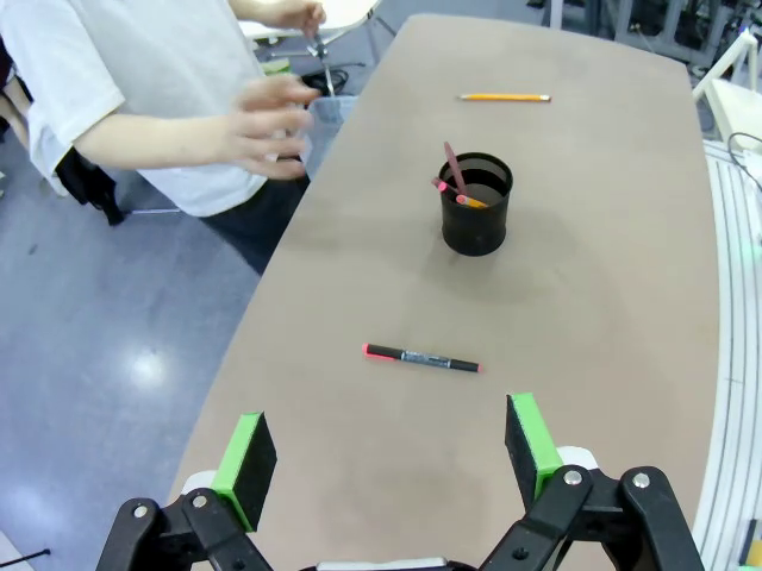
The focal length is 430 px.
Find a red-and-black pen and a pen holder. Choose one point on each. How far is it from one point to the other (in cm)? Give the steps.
Red-and-black pen: pixel (376, 351), depth ≈ 49.0 cm
Pen holder: pixel (472, 231), depth ≈ 48.7 cm
Difference in the image plane ≈ 17.6 cm
Depth difference = 49.0 - 48.7 = 0.3 cm
Straight-line distance = sqrt(difference in the image plane^2 + depth difference^2) = sqrt(17.6^2 + 0.3^2) = 17.6 cm
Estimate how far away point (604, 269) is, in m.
0.492
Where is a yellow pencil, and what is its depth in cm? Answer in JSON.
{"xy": [469, 95], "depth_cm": 65.4}
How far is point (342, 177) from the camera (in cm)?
62.3
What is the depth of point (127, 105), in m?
0.509
